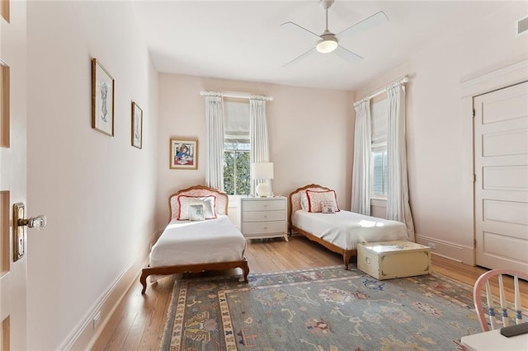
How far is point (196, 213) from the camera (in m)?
4.043
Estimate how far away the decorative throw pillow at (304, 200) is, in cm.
498.0
